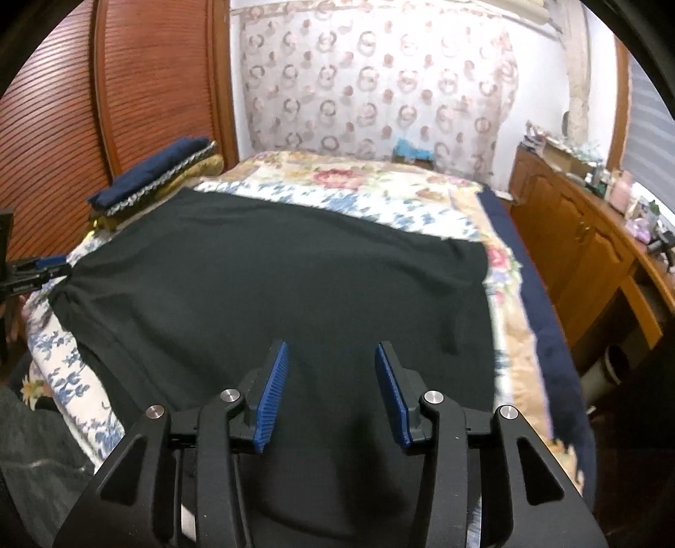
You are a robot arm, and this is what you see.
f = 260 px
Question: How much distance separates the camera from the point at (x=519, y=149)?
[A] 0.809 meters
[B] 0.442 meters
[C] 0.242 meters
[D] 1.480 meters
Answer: D

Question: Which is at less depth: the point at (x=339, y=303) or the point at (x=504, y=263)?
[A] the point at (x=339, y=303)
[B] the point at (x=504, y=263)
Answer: A

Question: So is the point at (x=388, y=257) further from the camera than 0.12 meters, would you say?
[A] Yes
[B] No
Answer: A

